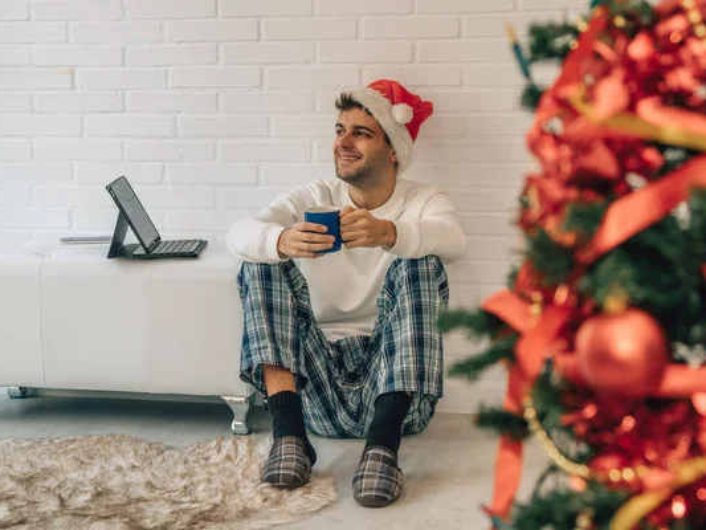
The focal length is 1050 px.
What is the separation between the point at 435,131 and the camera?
3055 mm

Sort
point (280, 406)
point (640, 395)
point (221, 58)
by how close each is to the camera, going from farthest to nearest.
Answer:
point (221, 58) > point (280, 406) > point (640, 395)

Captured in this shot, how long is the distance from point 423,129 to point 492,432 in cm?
197

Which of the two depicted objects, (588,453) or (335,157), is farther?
(335,157)

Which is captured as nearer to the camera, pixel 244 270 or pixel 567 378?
pixel 567 378

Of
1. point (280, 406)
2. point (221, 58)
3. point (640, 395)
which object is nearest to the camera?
point (640, 395)

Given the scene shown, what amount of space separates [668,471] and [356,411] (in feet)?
6.04

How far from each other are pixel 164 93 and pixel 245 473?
49.6 inches

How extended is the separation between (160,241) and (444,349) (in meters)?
0.91

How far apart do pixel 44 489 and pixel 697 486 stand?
1.79m

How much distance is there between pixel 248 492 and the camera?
2.43 metres

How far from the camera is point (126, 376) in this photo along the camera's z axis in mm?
2943

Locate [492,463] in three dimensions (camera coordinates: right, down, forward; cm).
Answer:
(36, 51, 270)

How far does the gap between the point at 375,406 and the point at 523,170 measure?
2.84 ft

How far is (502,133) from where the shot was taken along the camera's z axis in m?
3.03

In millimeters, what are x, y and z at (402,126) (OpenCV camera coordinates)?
(133, -374, 2841)

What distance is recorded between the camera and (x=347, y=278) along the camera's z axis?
9.47ft

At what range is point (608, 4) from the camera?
1.05 metres

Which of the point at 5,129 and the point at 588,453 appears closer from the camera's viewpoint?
the point at 588,453

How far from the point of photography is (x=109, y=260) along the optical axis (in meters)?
2.94

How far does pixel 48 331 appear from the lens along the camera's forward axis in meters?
2.96

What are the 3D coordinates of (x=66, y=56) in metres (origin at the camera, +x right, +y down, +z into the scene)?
(-0.88, -0.64, 3.25)

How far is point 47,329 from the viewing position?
2.96 meters
